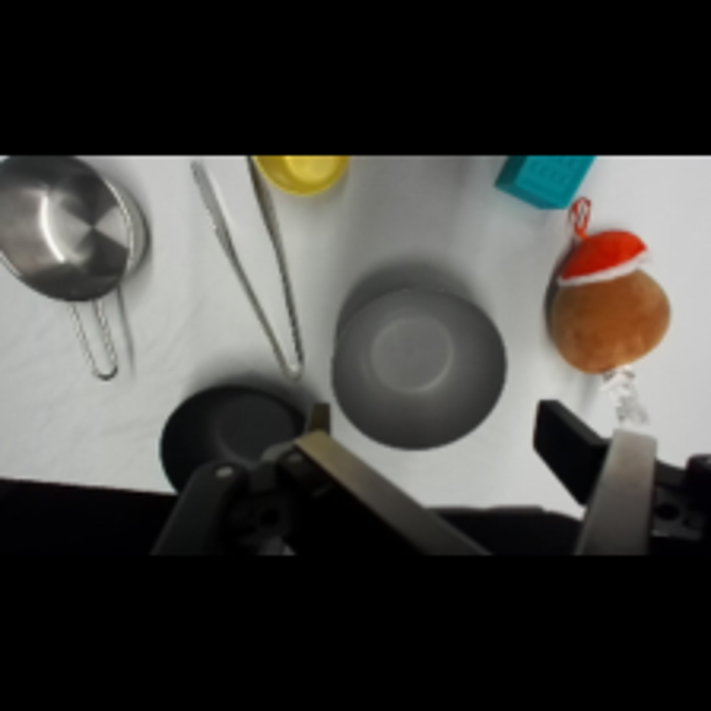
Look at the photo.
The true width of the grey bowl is 17.5 centimetres.
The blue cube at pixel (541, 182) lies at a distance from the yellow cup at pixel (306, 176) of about 21.6 centimetres.
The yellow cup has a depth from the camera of 37.6 centimetres.
